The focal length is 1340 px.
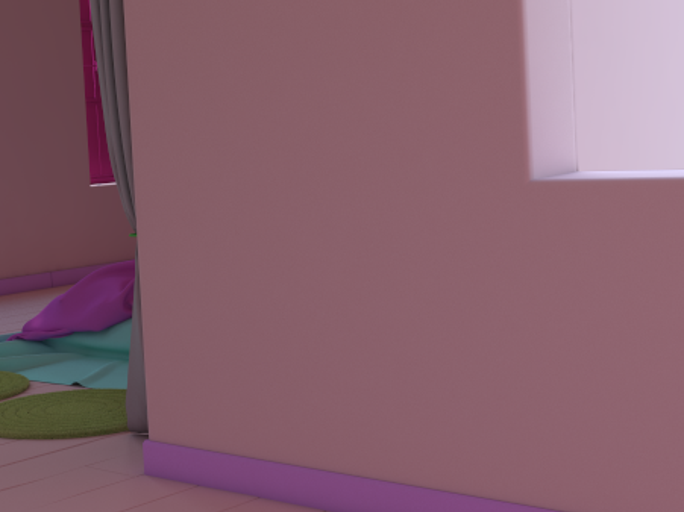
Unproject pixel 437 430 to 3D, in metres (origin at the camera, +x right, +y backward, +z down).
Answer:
(0.25, -3.58, 0.46)

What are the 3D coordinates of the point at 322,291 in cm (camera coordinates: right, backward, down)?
(-6, -377, 10)

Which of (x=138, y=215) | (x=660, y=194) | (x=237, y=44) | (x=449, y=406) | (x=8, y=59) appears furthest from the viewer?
(x=8, y=59)

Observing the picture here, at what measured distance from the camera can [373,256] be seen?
12.0ft

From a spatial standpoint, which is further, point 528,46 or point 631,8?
point 631,8

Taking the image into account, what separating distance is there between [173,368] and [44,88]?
230 inches

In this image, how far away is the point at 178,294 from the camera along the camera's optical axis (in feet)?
13.5

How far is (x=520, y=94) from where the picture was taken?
3317mm

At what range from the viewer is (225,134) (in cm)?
394

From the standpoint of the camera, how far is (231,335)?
401cm

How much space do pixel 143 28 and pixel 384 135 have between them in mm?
969

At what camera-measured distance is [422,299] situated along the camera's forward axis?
3564mm

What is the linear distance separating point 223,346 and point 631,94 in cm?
139

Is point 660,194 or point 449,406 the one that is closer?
point 660,194

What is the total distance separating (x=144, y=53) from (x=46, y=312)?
118 inches

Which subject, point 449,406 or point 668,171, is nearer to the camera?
point 668,171

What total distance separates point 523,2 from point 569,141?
40 cm

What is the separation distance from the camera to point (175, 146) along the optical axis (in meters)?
4.07

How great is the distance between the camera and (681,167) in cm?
418

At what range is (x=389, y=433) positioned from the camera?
368cm

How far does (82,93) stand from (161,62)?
5.96 m

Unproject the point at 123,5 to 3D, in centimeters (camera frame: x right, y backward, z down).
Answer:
(-68, -414, -79)

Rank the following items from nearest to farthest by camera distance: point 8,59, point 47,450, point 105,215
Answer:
point 47,450 → point 8,59 → point 105,215
